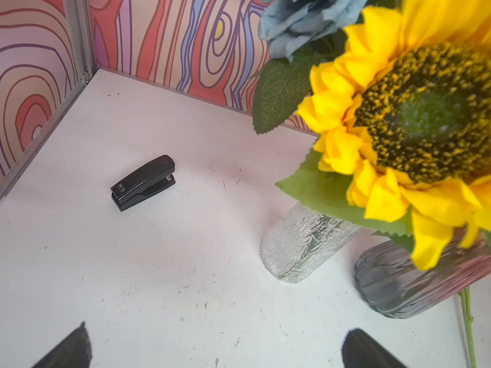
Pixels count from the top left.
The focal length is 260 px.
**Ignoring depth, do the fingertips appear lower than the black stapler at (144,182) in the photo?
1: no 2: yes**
2

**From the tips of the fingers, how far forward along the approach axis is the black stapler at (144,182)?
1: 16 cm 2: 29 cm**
2

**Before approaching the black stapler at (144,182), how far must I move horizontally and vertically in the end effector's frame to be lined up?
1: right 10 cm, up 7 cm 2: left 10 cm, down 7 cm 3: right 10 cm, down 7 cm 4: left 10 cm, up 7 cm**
2

